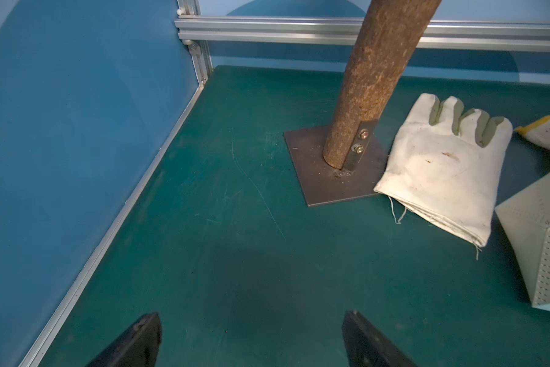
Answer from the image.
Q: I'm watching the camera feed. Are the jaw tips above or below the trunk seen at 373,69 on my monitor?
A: below
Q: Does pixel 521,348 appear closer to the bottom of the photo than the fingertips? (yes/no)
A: yes
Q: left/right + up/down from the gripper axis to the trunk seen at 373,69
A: right: 11.0 cm and up: 10.2 cm
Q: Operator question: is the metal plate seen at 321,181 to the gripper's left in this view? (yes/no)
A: no
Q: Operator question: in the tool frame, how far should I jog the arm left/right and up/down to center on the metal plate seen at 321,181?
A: right: 9.5 cm and down: 2.0 cm
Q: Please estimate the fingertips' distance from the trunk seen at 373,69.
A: 21.6 cm
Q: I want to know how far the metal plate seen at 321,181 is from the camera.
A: 28.5 cm
